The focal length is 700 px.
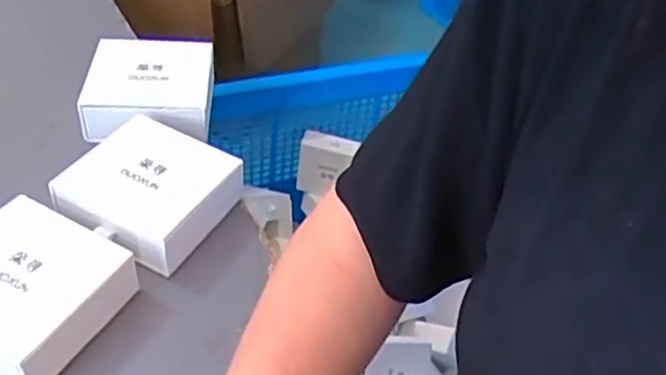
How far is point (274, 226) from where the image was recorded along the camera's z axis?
102.1 centimetres

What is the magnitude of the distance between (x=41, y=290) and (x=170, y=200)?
0.311ft

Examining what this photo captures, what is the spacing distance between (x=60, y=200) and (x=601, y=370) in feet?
1.172

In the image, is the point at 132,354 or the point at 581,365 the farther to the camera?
the point at 132,354

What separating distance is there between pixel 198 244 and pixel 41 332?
118 mm

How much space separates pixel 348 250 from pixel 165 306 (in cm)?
14.3

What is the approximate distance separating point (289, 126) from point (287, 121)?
14mm

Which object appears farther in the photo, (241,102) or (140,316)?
(241,102)

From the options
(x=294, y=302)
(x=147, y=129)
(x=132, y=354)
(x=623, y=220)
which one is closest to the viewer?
(x=623, y=220)

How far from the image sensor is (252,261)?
47.3 centimetres

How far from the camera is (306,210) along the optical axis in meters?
1.123

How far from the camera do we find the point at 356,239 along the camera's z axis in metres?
0.363

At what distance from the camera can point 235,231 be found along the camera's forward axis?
49.1cm

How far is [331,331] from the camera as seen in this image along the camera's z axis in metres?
0.338

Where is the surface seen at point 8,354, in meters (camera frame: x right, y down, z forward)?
(-0.179, 0.092, 0.385)

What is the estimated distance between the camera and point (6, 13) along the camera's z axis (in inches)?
28.69

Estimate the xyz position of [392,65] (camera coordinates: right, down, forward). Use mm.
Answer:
(91, -187, 1069)

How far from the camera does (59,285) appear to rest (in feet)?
1.304

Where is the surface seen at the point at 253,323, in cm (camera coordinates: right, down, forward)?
(-4.0, 6.9, 35.7)

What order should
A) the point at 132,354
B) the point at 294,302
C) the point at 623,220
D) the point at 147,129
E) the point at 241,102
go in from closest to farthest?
the point at 623,220 < the point at 294,302 < the point at 132,354 < the point at 147,129 < the point at 241,102

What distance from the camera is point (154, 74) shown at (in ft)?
1.786

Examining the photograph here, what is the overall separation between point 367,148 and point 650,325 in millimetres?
215

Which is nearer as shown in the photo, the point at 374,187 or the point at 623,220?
the point at 623,220
